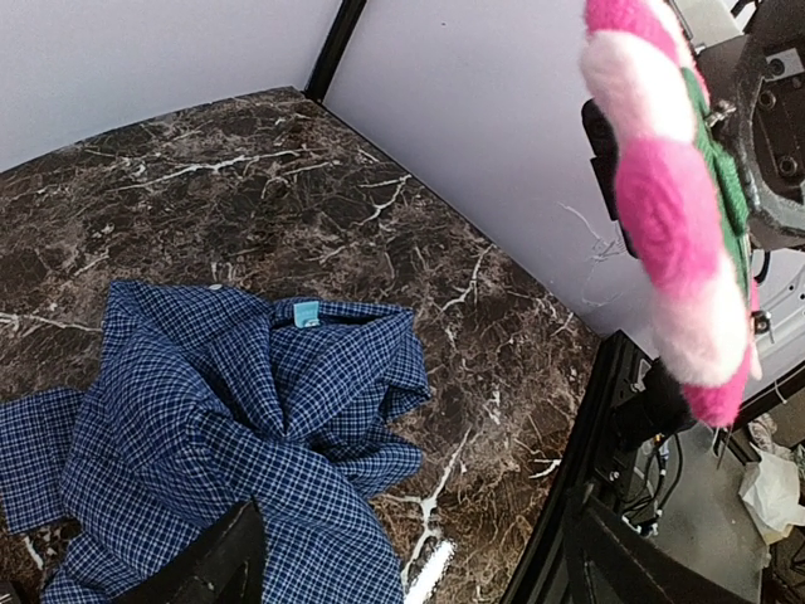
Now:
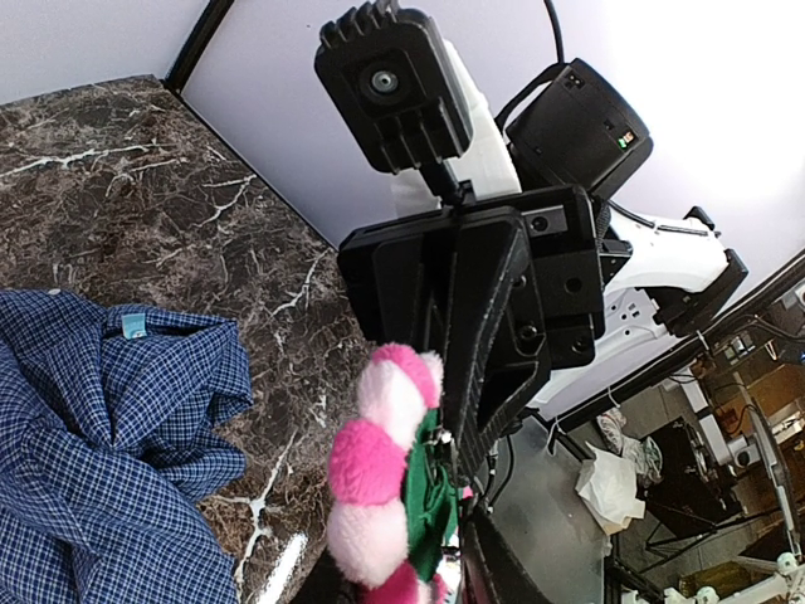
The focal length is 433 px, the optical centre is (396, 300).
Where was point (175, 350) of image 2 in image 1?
[353, 337]
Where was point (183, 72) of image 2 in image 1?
[323, 79]
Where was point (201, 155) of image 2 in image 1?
[354, 157]
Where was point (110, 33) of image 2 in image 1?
[244, 47]
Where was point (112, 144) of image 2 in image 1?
[262, 150]
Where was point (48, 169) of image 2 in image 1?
[199, 175]
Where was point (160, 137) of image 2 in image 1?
[309, 142]
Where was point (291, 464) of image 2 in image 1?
[464, 463]
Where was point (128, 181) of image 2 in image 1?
[283, 184]
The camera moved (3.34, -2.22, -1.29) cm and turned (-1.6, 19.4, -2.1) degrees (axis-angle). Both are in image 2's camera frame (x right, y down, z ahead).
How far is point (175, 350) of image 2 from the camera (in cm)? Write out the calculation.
Same point in image 1: (353, 337)
Lens distortion: too large to triangulate
Depth by eye ~ 29.2 cm
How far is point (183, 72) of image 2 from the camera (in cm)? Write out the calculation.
Same point in image 1: (323, 79)
Lens distortion: too large to triangulate
Depth by eye ~ 67.3 cm
